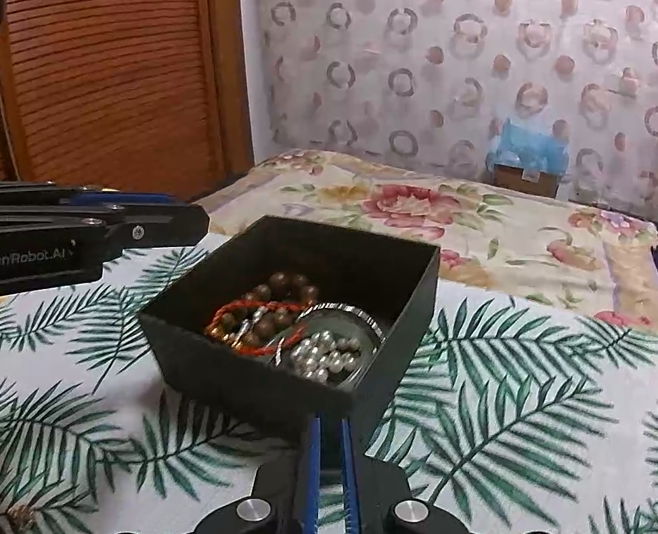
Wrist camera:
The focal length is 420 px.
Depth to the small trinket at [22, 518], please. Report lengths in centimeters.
14.7 centimeters or so.

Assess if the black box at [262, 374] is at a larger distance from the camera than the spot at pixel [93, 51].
Nope.

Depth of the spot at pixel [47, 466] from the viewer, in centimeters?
17.9 centimeters.

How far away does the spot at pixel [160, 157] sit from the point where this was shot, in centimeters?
The spot at pixel [160, 157] sits about 112.9 centimeters away.

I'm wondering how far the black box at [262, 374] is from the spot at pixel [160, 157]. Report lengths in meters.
Close to 1.129 meters.

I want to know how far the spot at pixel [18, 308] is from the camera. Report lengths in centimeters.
32.6 centimeters from the camera.

